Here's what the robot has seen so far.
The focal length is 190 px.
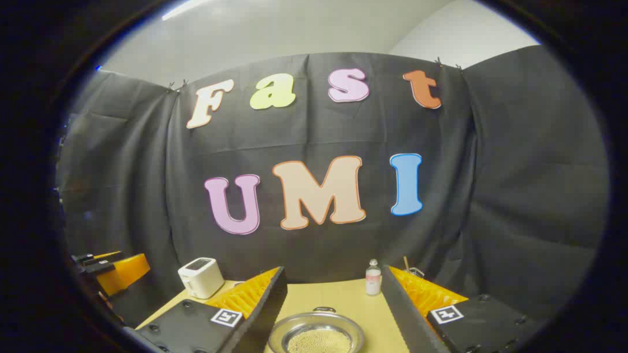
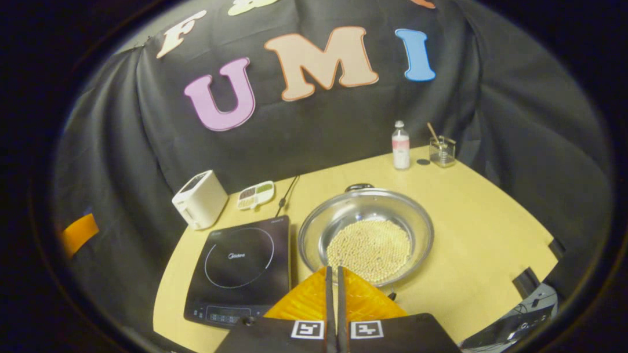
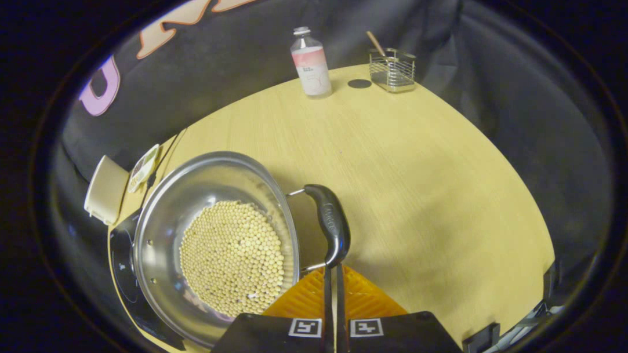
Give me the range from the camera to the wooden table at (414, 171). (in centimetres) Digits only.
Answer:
21.5
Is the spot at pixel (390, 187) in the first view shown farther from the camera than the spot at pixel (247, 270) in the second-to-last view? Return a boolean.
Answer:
true
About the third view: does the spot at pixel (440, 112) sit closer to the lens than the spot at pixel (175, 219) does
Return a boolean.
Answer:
false
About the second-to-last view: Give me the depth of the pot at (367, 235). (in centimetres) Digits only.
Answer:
39.6
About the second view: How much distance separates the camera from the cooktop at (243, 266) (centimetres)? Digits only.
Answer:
34.0
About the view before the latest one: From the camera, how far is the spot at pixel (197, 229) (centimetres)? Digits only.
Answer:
59.7
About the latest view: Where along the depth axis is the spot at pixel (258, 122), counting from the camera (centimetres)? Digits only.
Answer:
35.4
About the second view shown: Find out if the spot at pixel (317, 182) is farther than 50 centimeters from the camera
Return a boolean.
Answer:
true
